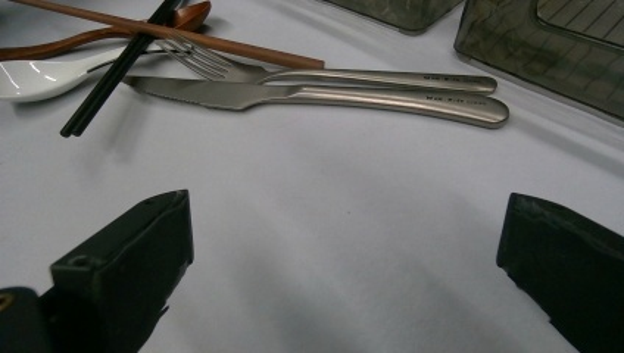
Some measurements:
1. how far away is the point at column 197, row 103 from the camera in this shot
18.4 centimeters.
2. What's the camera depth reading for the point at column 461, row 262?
11.7 centimeters.
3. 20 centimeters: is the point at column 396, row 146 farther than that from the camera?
No.
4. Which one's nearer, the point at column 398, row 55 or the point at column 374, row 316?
The point at column 374, row 316.
